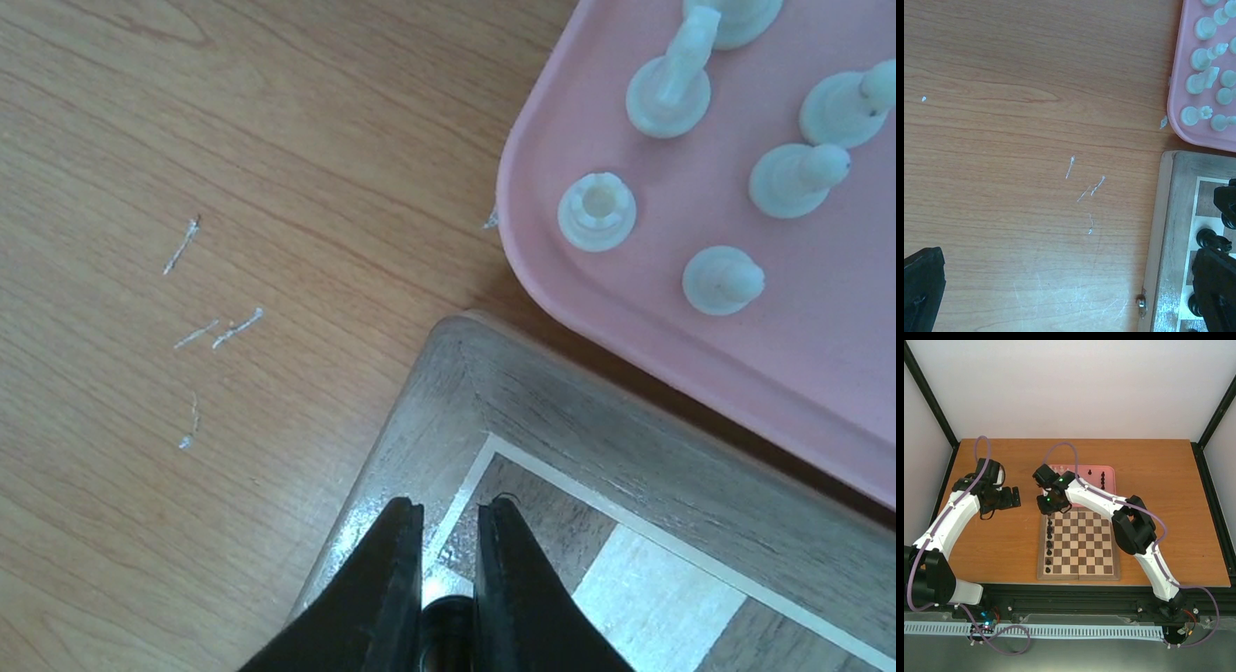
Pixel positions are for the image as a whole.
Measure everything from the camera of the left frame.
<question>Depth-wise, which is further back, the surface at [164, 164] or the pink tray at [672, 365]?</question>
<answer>The more distant is the surface at [164, 164].</answer>
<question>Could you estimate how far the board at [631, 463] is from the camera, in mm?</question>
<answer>115 millimetres, roughly.</answer>
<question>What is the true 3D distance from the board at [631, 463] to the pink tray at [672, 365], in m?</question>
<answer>That's roughly 0.024 metres.</answer>
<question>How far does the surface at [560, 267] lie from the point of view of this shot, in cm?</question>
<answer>13.1 centimetres, roughly.</answer>
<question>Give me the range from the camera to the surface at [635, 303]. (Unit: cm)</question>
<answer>Approximately 13.1 centimetres.</answer>
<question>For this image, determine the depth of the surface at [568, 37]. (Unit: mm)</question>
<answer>Roughly 122 millimetres.</answer>
